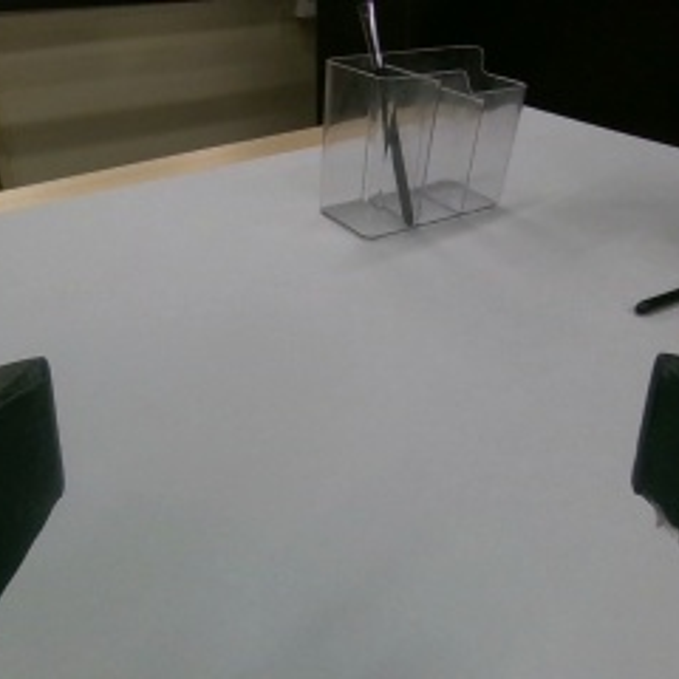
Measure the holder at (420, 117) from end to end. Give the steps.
Physical span ~ 13.1 cm
Edge pixels: (323, 137), (510, 145)
Apparent span = sqrt((510 - 323)**2 + (145 - 137)**2) = 187 px
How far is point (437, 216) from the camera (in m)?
0.42
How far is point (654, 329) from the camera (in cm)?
32.3
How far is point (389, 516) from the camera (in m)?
0.22
